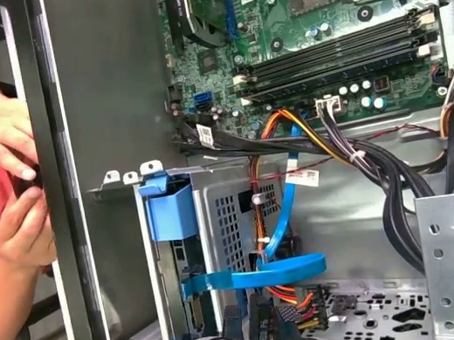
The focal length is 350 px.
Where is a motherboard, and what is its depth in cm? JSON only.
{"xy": [258, 44], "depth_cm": 31.5}
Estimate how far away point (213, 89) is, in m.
0.342
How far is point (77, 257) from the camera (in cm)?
22.7
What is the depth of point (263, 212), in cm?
27.7
